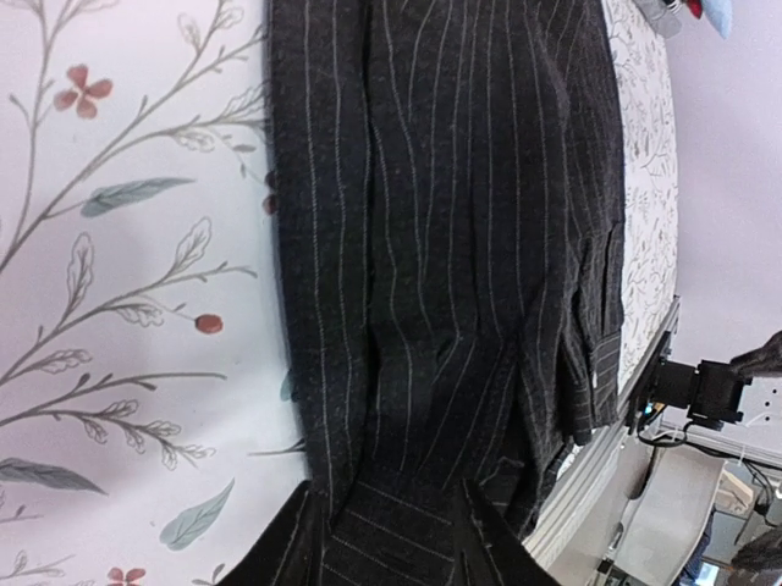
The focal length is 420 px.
Prompt: What forward distance along the gripper's axis separates the fingertips from the black cloth @ x=449, y=161 in centimeters? A rough figure will do. Say it as you would aloud.
Response: Nine centimetres

Prompt: Before approaching the black cloth @ x=449, y=161, how far must I move horizontally and vertically to be lined up in centimeters? A rough figure will do. Say it as you would aloud.
Response: Two centimetres right, seven centimetres up

